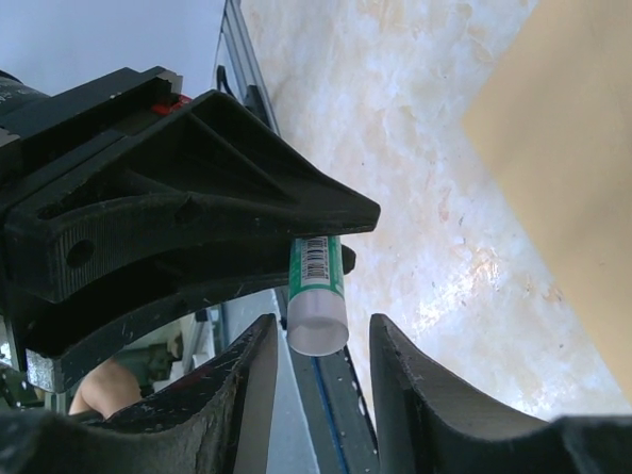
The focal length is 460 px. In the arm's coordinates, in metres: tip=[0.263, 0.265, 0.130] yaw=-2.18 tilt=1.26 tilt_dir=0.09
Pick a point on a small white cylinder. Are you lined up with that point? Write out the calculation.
Small white cylinder: pixel (315, 311)
Where the gripper would land if it went straight down: (324, 322)
Gap right in the image ≈ 0.005 m
Gap up in the image ≈ 0.005 m
Image right, in the arm's axes = (cos(yaw), sin(yaw)) = (cos(-2.18), sin(-2.18)) = (-0.572, -0.820)
Image up, in the arm's axes = (-sin(yaw), cos(yaw)) = (0.820, -0.572)
Move = gap right × image right + gap up × image up = 0.005 × (-0.572, -0.820) + 0.005 × (0.820, -0.572) = (0.001, -0.007) m
Target = tip + move = (0.263, 0.265) + (0.001, -0.007) = (0.264, 0.258) m
Distance to move = √(0.001² + (-0.007)²) = 0.007 m
Lined up (within 0.02 m)? 0.007 < 0.02, so yes
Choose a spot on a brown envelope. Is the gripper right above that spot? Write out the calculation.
Brown envelope: pixel (626, 119)
Where the gripper would land if it went straight down: (324, 322)
Gap right in the image ≈ 0.028 m
Gap up in the image ≈ 0.073 m
Image right, in the arm's axes = (cos(yaw), sin(yaw)) = (cos(-2.18), sin(-2.18)) = (-0.572, -0.820)
Image up, in the arm's axes = (-sin(yaw), cos(yaw)) = (0.820, -0.572)
Move = gap right × image right + gap up × image up = 0.028 × (-0.572, -0.820) + 0.073 × (0.820, -0.572) = (0.044, -0.065) m
Target = tip + move = (0.263, 0.265) + (0.044, -0.065) = (0.307, 0.200) m
Distance to move = √(0.044² + (-0.065)²) = 0.078 m
Lined up (within 0.02 m)? 0.078 ≥ 0.02, so no
